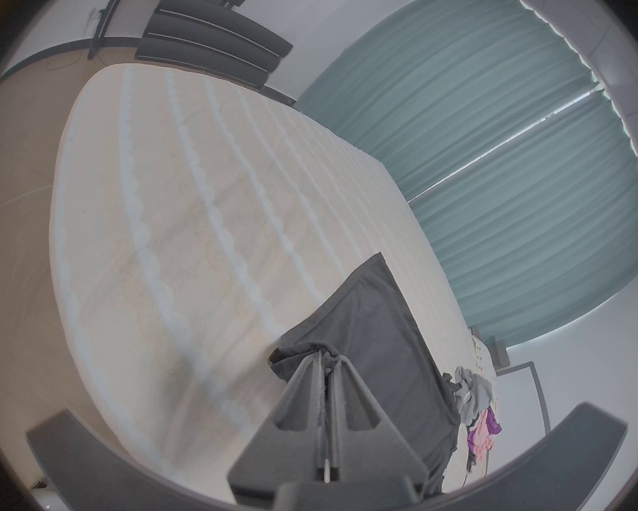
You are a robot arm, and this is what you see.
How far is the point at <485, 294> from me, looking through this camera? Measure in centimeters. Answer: 125.3 cm
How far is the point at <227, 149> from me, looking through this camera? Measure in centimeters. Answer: 23.2 cm
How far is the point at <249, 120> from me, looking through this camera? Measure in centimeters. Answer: 30.3 cm
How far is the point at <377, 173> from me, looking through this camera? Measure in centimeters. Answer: 91.6 cm
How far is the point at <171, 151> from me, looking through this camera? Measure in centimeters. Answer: 16.7 cm
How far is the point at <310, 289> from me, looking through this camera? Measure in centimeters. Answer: 23.2 cm
